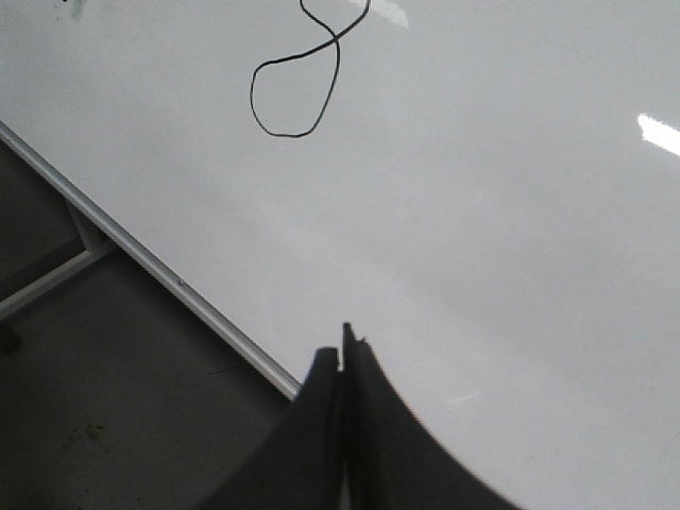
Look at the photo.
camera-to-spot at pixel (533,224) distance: 31.3 cm.
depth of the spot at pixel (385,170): 36.2 cm.
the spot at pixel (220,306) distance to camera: 46.4 cm.
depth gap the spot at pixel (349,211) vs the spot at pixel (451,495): 31.9 cm.
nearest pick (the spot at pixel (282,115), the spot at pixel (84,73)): The spot at pixel (282,115).
